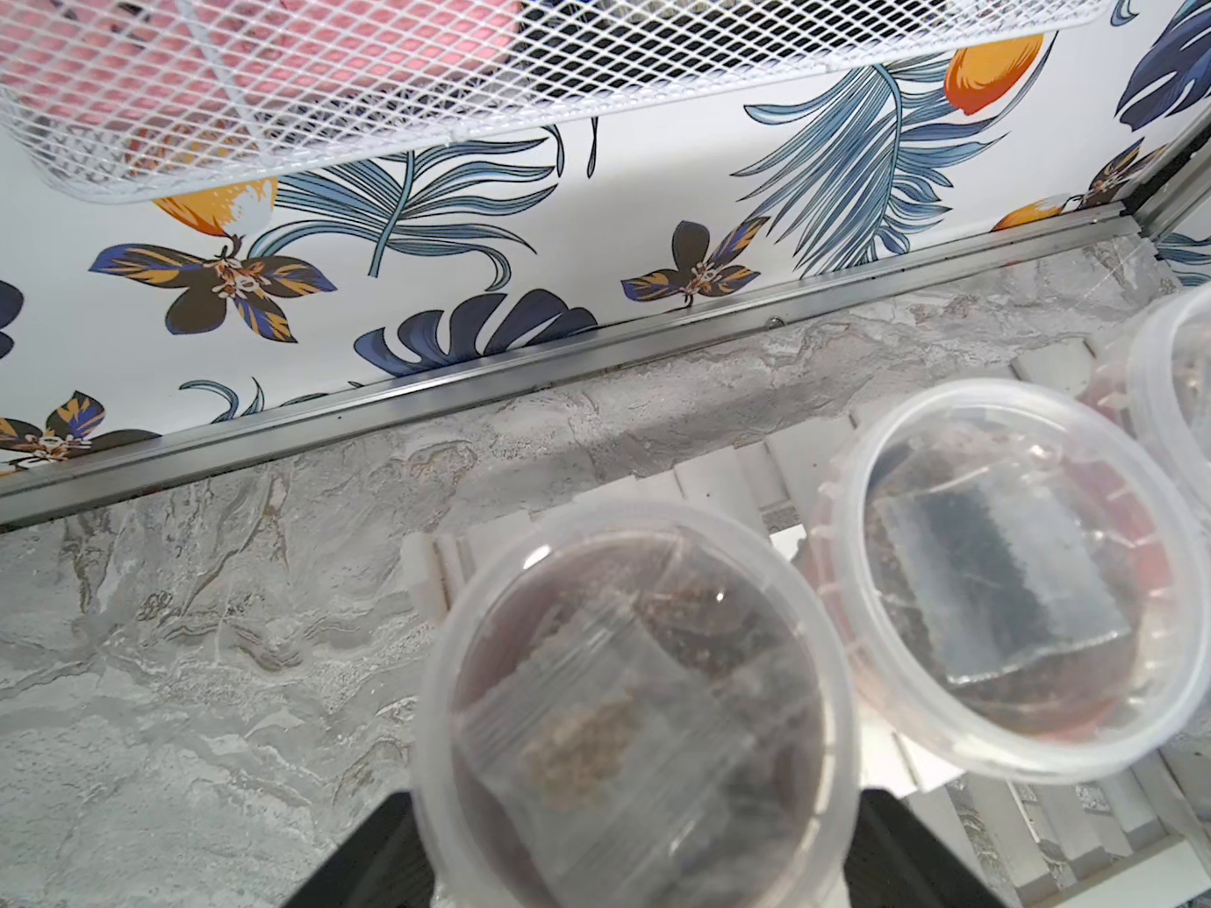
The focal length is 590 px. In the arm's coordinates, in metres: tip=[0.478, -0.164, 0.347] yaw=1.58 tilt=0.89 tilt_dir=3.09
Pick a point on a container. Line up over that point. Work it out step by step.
Container: pixel (1013, 575)
Where the gripper would land: (609, 785)
Offset right in the image ≈ 0.068 m
Offset up in the image ≈ 0.038 m
Image right, in the arm's axes = (cos(yaw), sin(yaw)) = (cos(1.58), sin(1.58)) = (-0.009, 1.000)
Image up, in the arm's axes = (-sin(yaw), cos(yaw)) = (-1.000, -0.009)
Move = offset right × image right + offset up × image up = 0.068 × (-0.009, 1.000) + 0.038 × (-1.000, -0.009) = (-0.039, 0.068) m
New position = tip + move = (0.478, -0.164) + (-0.039, 0.068) = (0.439, -0.096) m
Length of the move = √((-0.039)² + 0.068²) = 0.078 m
Lined up already (within 0.02 m)? 0.078 ≥ 0.02, so no
